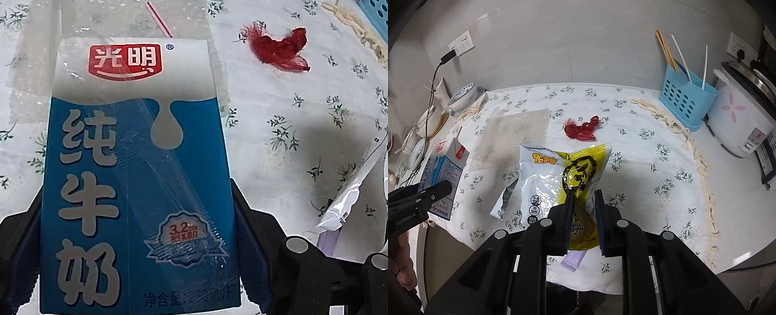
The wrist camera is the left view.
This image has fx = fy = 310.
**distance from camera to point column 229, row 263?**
0.094 m

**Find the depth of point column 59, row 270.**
0.081 m

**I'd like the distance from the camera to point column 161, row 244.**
0.091 m

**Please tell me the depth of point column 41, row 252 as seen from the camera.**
0.082 m

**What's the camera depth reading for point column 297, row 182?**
0.305 m

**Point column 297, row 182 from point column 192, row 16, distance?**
0.230 m

